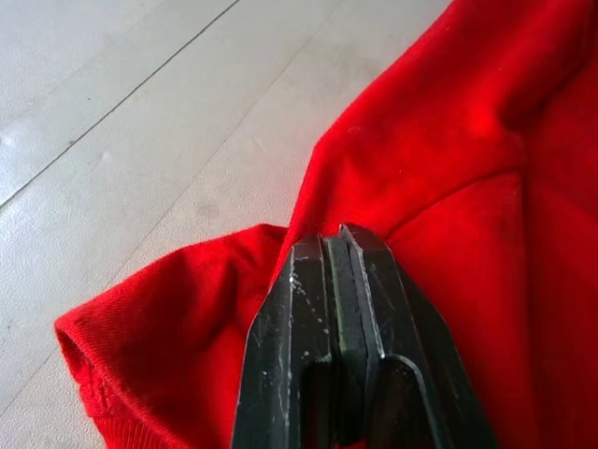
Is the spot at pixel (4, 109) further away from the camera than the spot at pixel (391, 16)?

No

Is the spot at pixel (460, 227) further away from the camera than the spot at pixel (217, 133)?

No

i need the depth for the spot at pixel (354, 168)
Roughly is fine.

12 centimetres

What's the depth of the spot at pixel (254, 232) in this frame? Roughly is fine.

11 centimetres

